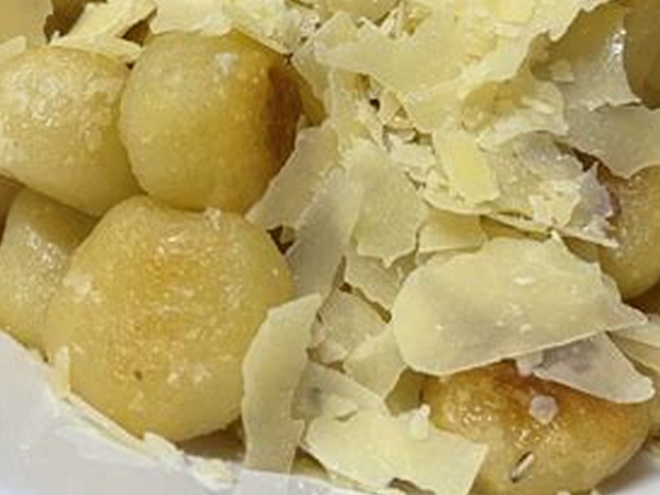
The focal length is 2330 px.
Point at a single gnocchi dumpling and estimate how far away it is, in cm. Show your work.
Location: (165, 315)
Edge pixels: (110, 416), (223, 213)
Apparent size = sqrt((223 - 110)^2 + (416 - 213)^2) = 232 px
Physical size: about 2.7 cm
Distance = focal length * physical size / apparent size = 2330 * 2.7 / 232 = 27.1 cm
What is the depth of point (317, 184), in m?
0.283
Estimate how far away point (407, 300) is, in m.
0.274
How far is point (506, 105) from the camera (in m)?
0.290
